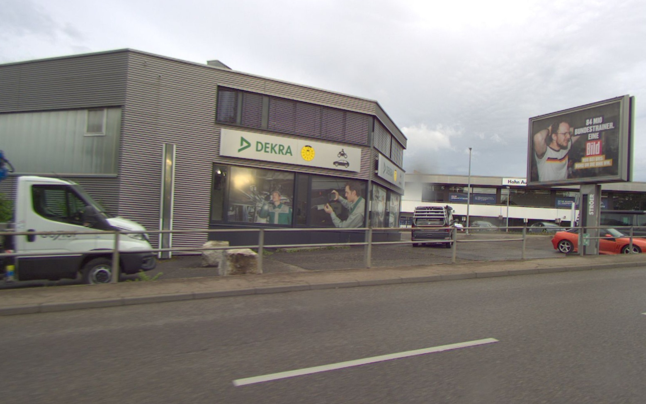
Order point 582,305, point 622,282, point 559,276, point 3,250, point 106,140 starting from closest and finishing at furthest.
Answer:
point 582,305 → point 3,250 → point 622,282 → point 559,276 → point 106,140

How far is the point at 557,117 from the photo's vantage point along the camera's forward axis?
1599 cm

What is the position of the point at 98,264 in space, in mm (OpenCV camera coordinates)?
(-4404, 1179, 8057)

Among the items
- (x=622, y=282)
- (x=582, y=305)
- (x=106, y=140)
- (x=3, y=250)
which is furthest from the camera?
(x=106, y=140)

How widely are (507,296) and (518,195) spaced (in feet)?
201

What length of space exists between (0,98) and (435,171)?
136 ft

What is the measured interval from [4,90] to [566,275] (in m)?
21.0

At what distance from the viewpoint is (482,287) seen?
7.60 metres

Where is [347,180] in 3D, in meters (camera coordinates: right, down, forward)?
(1.11, -0.93, 18.33)

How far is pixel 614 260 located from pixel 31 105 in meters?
20.8

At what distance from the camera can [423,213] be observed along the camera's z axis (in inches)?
760

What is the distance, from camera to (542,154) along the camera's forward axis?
16499 millimetres

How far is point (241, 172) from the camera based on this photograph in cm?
1638

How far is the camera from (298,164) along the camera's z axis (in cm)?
1715

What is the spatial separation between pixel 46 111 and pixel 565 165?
66.3 ft

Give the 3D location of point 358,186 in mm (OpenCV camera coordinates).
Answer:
(1587, -699, 18485)

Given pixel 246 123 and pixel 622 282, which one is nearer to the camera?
pixel 622 282

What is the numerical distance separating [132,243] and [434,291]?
6048mm

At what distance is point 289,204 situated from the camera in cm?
1711

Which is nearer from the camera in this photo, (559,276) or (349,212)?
(559,276)

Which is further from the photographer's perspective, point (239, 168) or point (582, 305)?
point (239, 168)

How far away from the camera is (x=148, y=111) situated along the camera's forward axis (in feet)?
48.6

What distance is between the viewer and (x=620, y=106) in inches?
546
